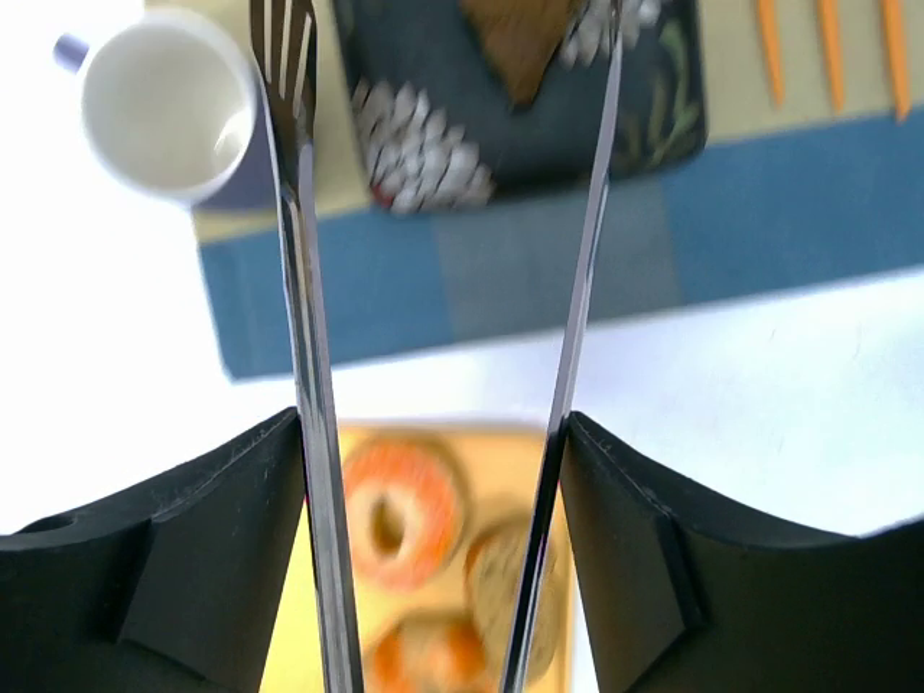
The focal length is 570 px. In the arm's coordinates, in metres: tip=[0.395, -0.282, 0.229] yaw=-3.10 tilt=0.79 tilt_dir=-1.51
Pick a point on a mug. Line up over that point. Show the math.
Mug: pixel (159, 109)
Spot straight below the gripper: (455, 353)
Error right in the image ≈ -0.142 m
Error up in the image ≈ 0.126 m
Image right, in the arm's axes = (cos(yaw), sin(yaw)) = (cos(-3.10), sin(-3.10)) = (-0.999, -0.042)
Image up, in the arm's axes = (-sin(yaw), cos(yaw)) = (0.042, -0.999)
Move = error right × image right + error up × image up = -0.142 × (-0.999, -0.042) + 0.126 × (0.042, -0.999) = (0.147, -0.120) m
Goal = tip + move = (0.395, -0.282) + (0.147, -0.120) = (0.542, -0.402) m
Length of the move = √(0.147² + (-0.120)²) = 0.190 m
Lined up before the move (within 0.02 m)? 0.190 ≥ 0.02, so no
